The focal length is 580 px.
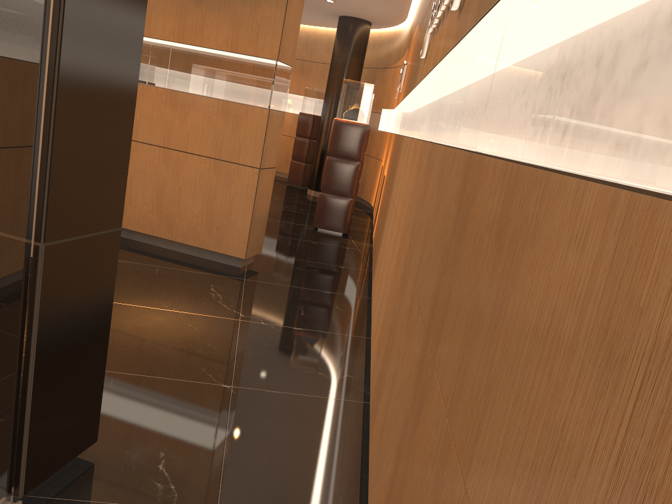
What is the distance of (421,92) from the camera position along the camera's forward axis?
3.95m

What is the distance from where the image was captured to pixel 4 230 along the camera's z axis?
5.23ft

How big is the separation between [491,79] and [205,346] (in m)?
2.58

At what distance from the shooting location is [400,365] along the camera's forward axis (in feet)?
6.74

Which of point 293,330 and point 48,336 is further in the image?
point 293,330

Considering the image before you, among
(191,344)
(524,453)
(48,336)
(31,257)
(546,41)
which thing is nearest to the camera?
(524,453)

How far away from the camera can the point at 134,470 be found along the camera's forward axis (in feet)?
7.47

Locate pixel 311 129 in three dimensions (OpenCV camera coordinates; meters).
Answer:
(-0.49, -2.46, 11.68)

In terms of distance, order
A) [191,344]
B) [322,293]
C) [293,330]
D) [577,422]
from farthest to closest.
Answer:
[322,293], [293,330], [191,344], [577,422]

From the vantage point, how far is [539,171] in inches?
34.5

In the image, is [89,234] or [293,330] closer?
[89,234]

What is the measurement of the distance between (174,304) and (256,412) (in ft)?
4.90

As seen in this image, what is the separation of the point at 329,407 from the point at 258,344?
2.70 feet

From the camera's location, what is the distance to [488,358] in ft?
3.11

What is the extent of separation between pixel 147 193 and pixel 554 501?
5.25 m

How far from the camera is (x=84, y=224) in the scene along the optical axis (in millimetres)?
1921

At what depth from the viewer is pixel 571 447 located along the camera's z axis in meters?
0.58

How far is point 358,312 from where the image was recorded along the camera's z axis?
474 cm

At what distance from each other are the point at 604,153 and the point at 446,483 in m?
0.67

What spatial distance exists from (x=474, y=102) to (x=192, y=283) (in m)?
3.44

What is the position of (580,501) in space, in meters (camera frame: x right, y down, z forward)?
(0.23, 0.23, 0.54)

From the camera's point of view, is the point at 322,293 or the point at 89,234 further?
the point at 322,293

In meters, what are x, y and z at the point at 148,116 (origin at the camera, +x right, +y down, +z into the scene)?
(-1.69, -1.23, 5.26)
